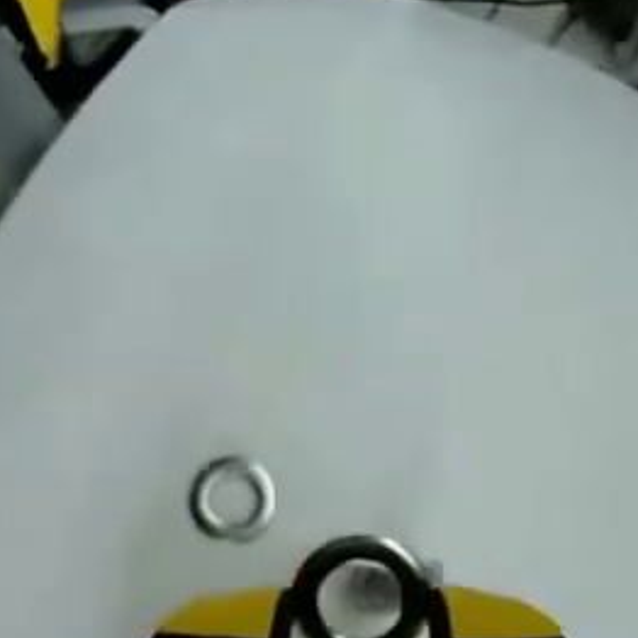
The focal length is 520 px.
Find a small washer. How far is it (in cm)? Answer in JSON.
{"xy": [232, 468], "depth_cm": 20.9}
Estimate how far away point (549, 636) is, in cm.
7.8
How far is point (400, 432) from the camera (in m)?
0.23
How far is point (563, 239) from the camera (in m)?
0.28
